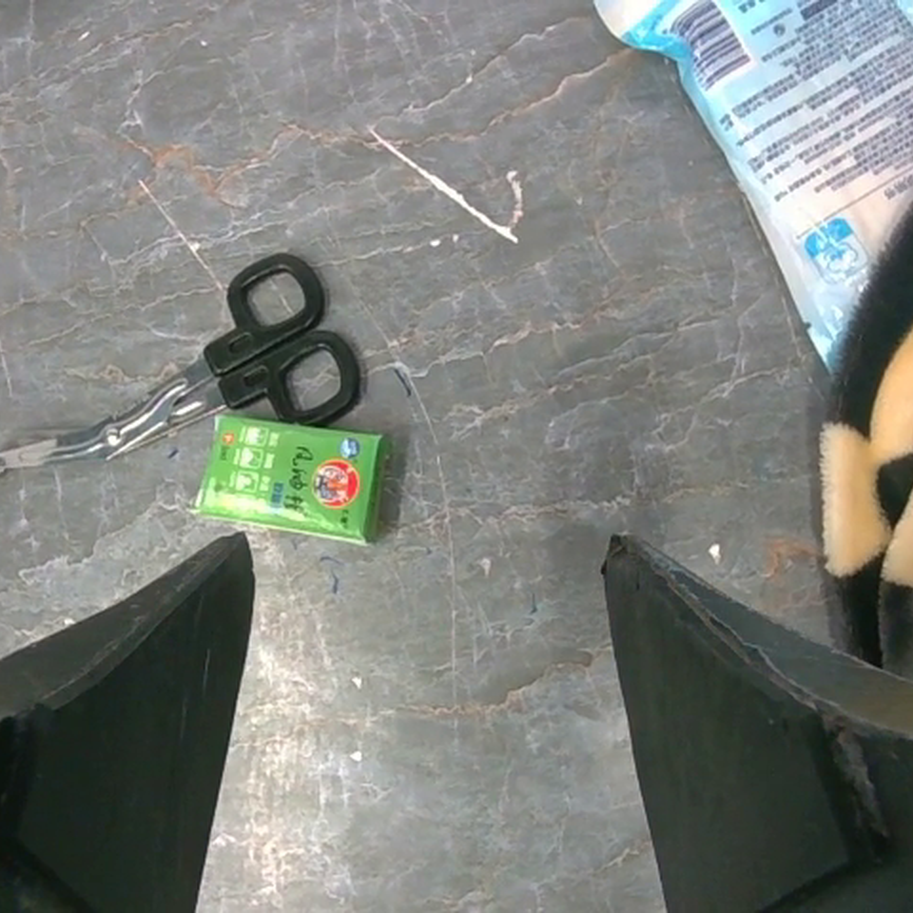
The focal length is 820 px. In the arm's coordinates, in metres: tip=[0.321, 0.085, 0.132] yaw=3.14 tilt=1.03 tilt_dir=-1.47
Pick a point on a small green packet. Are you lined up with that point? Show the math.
Small green packet: at (290, 474)
Where the gripper would land if lowered vertically: (494, 560)
Error right in the image ≈ -0.063 m
Error up in the image ≈ 0.027 m
Image right, in the arm's axes = (cos(yaw), sin(yaw)) = (cos(3.14), sin(3.14)) = (-1.000, 0.002)
Image up, in the arm's axes = (-sin(yaw), cos(yaw)) = (-0.002, -1.000)
Move = error right × image right + error up × image up = -0.063 × (-1.000, 0.002) + 0.027 × (-0.002, -1.000) = (0.063, -0.027) m
Target = tip + move = (0.321, 0.085) + (0.063, -0.027) = (0.384, 0.058) m
Distance to move = √(0.063² + (-0.027)²) = 0.069 m
Lined up (within 0.02 m)? 0.069 ≥ 0.02, so no
